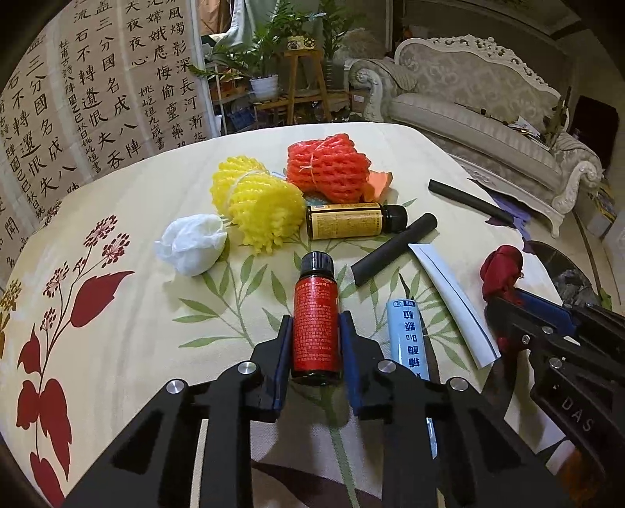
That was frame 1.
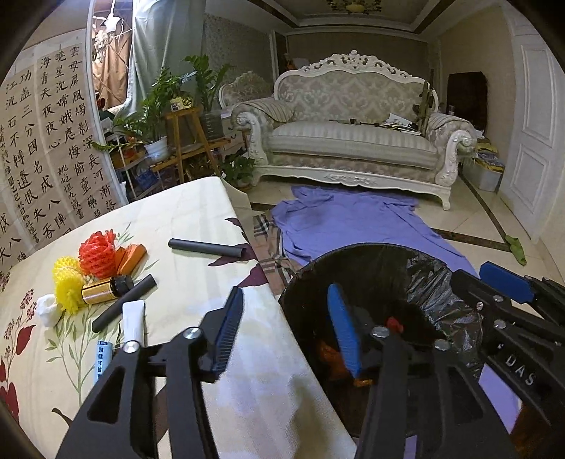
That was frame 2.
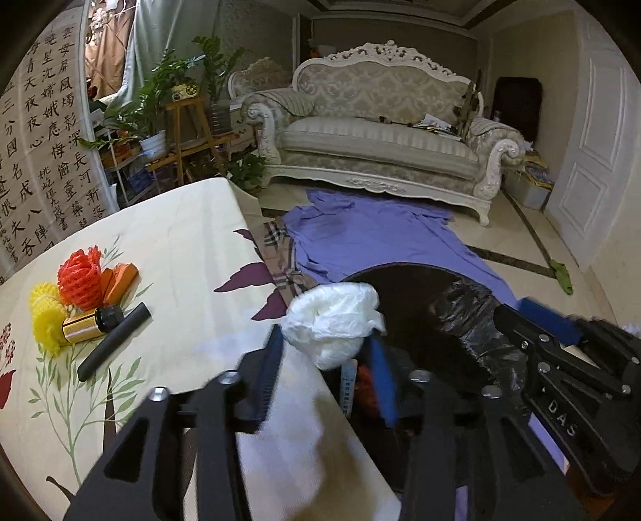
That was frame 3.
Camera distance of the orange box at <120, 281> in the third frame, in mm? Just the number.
171
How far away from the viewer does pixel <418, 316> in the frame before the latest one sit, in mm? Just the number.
261
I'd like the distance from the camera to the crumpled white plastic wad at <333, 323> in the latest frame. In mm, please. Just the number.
111
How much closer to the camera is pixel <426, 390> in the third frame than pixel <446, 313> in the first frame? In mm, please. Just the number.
63
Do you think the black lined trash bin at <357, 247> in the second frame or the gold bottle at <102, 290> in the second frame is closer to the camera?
gold bottle
